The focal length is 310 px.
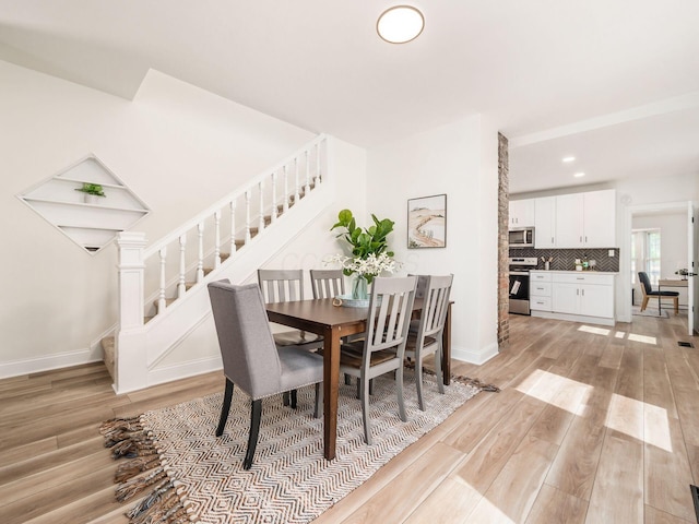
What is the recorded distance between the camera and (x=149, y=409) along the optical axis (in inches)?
88.1

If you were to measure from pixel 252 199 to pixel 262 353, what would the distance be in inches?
131

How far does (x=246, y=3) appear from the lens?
205 centimetres

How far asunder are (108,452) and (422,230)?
3546 millimetres

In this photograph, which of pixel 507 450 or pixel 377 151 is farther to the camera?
pixel 377 151

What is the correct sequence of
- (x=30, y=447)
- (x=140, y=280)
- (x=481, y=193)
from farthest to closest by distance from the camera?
(x=481, y=193), (x=140, y=280), (x=30, y=447)

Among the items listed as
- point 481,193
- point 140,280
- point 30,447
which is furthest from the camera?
point 481,193

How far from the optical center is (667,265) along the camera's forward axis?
26.8 ft

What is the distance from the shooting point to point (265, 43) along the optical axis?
2432 mm

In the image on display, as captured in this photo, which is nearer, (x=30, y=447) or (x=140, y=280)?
(x=30, y=447)

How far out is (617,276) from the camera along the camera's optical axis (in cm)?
587

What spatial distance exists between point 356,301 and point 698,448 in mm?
2246

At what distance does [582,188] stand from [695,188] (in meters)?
1.54

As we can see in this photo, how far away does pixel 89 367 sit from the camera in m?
3.08

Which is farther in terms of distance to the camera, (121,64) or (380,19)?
(121,64)

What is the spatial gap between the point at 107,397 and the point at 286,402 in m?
1.39

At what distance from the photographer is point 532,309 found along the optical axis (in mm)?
6438

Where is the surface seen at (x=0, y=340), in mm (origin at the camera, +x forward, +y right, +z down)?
(2787, -3103, 694)

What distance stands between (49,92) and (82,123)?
33cm

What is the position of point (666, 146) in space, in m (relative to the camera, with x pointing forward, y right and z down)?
(4.16, 4.22, -1.53)

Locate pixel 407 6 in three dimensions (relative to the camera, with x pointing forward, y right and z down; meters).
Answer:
(2.01, 0.37, -1.64)

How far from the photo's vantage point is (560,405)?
242 centimetres

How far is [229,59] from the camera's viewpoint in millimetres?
2646
